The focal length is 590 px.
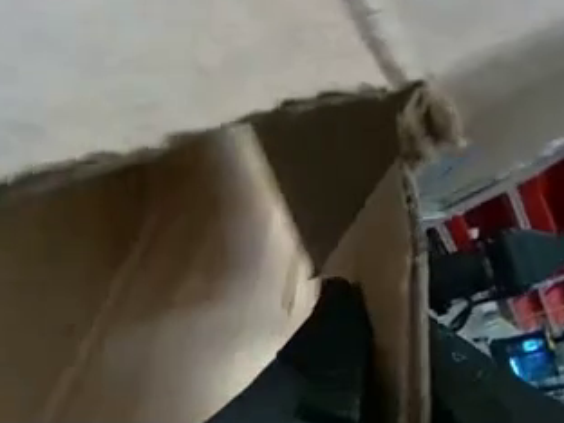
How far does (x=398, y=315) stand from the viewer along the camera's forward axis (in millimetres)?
84

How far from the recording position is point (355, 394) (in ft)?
0.216

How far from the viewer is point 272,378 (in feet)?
0.227

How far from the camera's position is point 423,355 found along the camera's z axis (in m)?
0.075

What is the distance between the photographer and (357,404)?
2.51 inches

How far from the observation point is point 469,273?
2.657 feet
